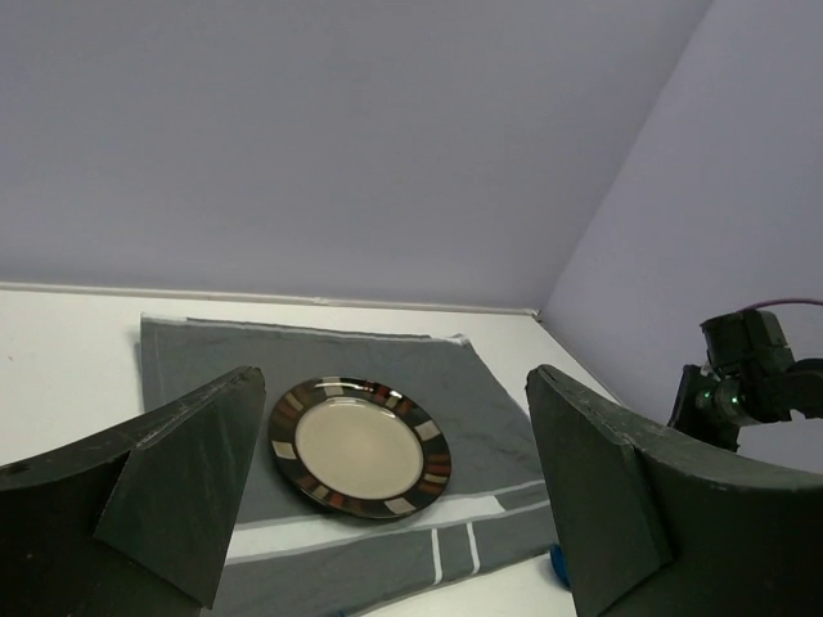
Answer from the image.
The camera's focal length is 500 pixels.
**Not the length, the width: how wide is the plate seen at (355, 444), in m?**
0.220 meters.

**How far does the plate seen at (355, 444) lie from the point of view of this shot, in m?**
0.603 meters.

